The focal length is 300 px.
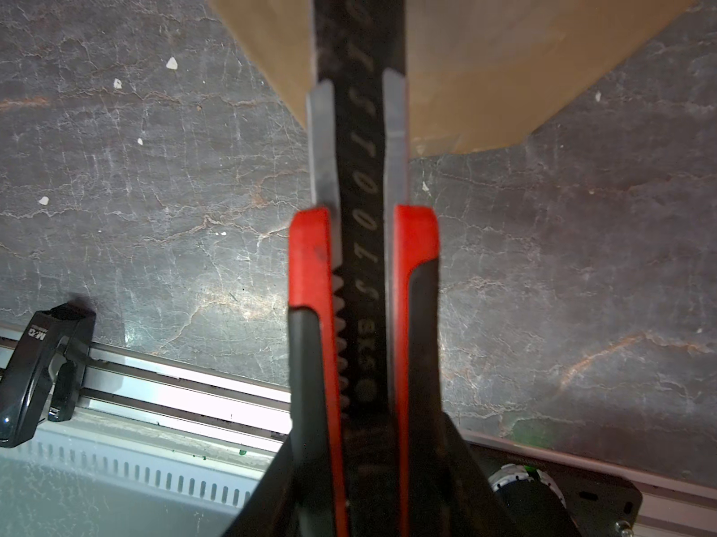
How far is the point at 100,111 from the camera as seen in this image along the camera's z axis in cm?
24.9

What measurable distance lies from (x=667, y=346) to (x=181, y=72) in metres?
0.442

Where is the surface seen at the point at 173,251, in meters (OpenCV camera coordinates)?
(-0.158, -0.014, 0.264)

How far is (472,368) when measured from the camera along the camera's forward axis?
0.850 feet

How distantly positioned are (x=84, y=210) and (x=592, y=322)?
17.14 inches

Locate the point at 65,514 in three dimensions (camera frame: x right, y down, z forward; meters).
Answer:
(-0.291, 0.229, 0.316)

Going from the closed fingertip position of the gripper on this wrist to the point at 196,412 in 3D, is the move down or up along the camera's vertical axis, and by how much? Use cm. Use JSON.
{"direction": "down", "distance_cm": 7.7}

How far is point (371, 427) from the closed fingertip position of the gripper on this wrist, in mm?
35

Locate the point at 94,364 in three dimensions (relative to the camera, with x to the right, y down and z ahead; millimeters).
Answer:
(-244, 83, 290)

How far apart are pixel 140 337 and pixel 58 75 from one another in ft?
0.694

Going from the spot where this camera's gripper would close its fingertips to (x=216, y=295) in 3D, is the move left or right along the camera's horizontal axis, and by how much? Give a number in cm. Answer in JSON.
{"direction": "left", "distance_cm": 12.5}

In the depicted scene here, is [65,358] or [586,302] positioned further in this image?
[65,358]

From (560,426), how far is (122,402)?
0.401 meters

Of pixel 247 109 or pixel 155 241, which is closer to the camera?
pixel 247 109

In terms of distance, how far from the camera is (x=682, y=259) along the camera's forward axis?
22.9 cm

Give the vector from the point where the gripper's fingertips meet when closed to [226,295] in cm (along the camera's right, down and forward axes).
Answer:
(-11.5, -2.7, 17.1)

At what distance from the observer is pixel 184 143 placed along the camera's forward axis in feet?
0.812

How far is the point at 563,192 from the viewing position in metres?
0.229

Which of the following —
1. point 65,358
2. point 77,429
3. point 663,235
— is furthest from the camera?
point 77,429

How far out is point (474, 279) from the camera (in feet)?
0.807

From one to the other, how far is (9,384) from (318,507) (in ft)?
1.056

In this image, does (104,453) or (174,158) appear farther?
(104,453)

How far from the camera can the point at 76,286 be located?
27.7 cm

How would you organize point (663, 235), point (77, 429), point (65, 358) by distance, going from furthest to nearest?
point (77, 429) → point (65, 358) → point (663, 235)

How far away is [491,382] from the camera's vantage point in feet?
0.852

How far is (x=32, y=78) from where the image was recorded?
24.9 centimetres

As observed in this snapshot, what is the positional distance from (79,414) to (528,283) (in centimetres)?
42.0
